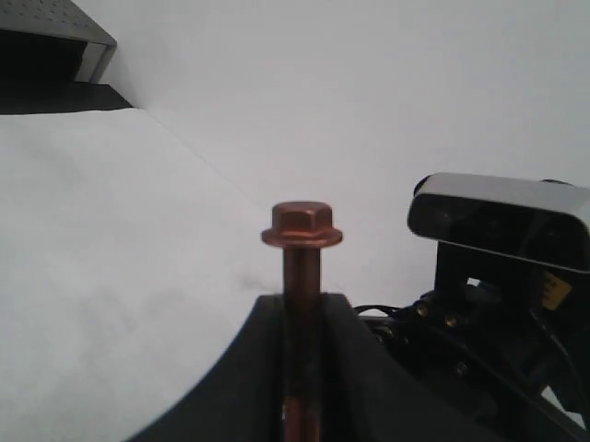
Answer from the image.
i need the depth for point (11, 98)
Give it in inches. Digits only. 22.0
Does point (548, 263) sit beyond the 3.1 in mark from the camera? yes
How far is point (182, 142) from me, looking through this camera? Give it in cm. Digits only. 72.6
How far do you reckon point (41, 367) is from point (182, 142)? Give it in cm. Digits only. 44.4
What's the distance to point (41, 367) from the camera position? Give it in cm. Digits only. 33.9
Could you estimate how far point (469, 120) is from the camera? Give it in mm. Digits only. 568
